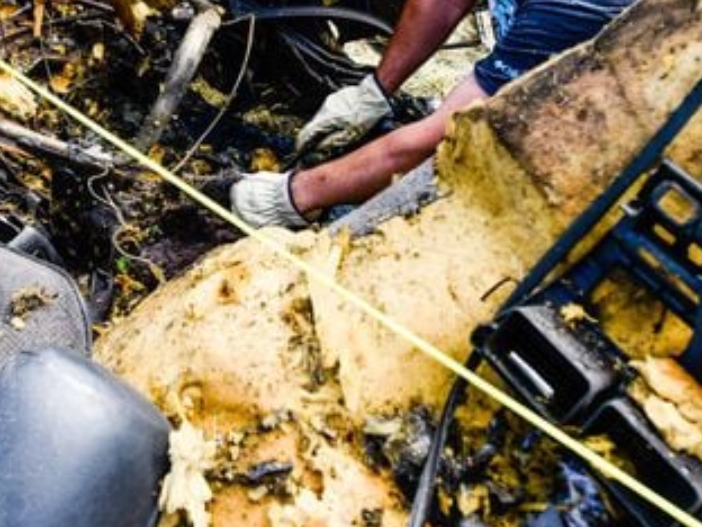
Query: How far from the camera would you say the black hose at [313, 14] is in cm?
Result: 181 cm
